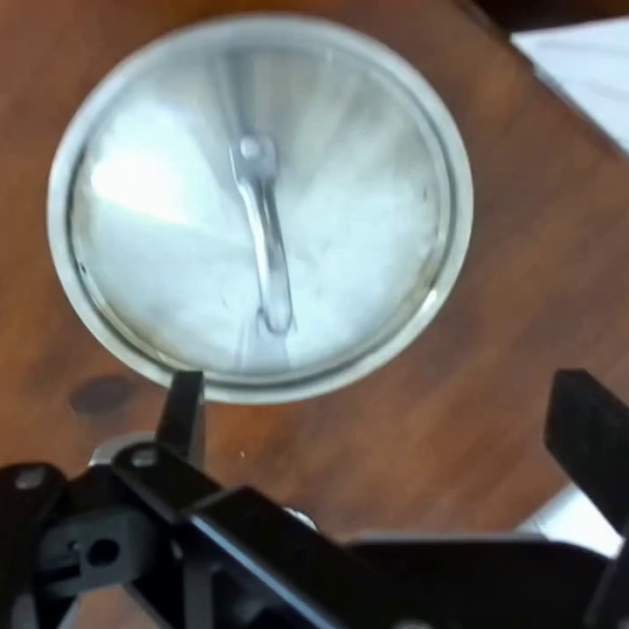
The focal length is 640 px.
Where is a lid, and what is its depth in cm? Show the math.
Position in the image: (259, 193)
Opposite edges: (49, 209), (470, 209)
Apparent size = 470 - 49 = 421 px
Real size ~ 19.6 cm
Depth = focal length * real size / apparent size = 640 * 19.6 / 421 = 29.8 cm
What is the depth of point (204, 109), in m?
0.279
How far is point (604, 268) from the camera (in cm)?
36.5
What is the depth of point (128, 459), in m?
0.114
